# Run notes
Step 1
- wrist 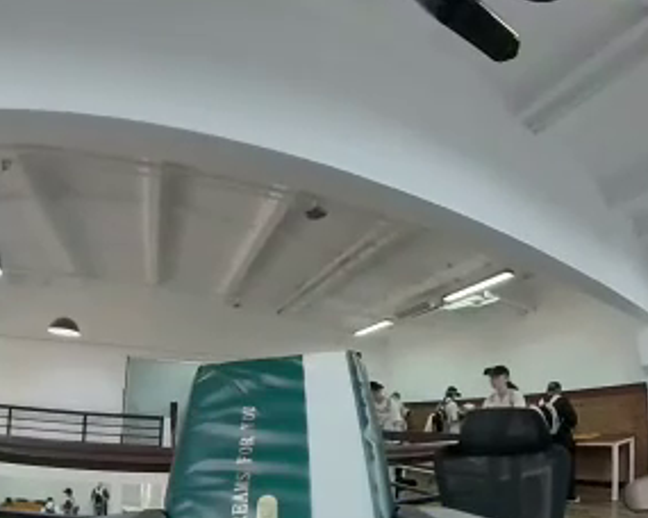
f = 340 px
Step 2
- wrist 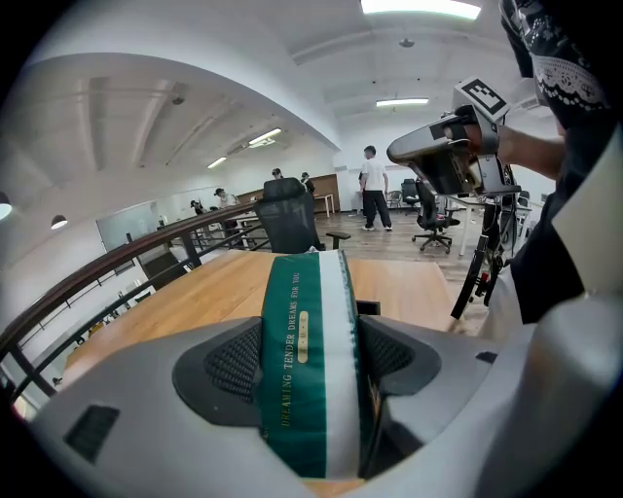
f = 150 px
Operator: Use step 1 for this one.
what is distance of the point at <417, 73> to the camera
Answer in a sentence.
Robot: The camera sees the point at <417, 73> at a depth of 230 centimeters.
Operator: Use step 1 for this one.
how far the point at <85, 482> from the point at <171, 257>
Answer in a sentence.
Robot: distance from the point at <85, 482> to the point at <171, 257> is roughly 417 centimeters
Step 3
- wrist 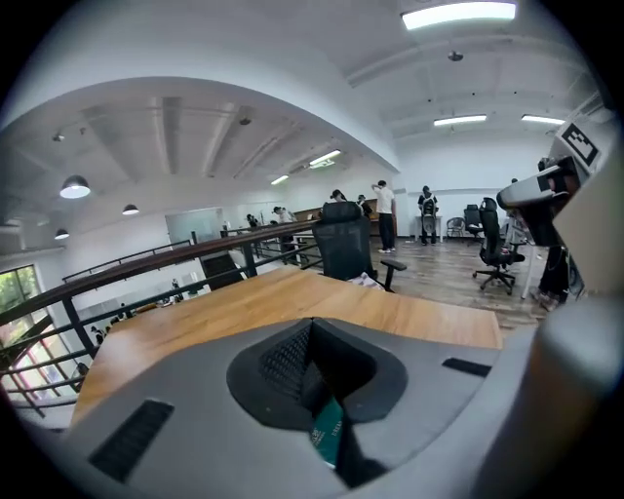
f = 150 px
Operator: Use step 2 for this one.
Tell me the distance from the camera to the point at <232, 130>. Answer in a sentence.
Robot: The camera sees the point at <232, 130> at a depth of 350 centimeters.
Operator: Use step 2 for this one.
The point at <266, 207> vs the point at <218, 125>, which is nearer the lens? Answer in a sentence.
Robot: Out of the point at <266, 207> and the point at <218, 125>, closest to the camera is the point at <266, 207>.
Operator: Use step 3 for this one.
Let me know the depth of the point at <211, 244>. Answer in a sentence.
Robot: The estimated depth of the point at <211, 244> from the camera is 82 centimeters.
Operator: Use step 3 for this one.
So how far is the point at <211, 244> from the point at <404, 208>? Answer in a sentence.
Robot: Between the point at <211, 244> and the point at <404, 208>, the distance is 513 centimeters.
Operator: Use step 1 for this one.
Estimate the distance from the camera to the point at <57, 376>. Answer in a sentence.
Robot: The distance from the camera to the point at <57, 376> is 457 centimeters.
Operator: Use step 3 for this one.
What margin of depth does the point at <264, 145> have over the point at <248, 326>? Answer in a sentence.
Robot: Measured from the camera, the point at <264, 145> sits behind the point at <248, 326> by 340 centimeters.
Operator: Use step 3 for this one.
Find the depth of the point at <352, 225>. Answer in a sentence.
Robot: The camera sees the point at <352, 225> at a depth of 122 centimeters.
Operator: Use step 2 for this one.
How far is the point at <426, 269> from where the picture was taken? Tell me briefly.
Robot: The point at <426, 269> is at a depth of 38 centimeters.
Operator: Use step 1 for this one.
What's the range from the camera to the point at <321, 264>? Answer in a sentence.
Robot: The point at <321, 264> lies at roughly 558 centimeters from the camera.
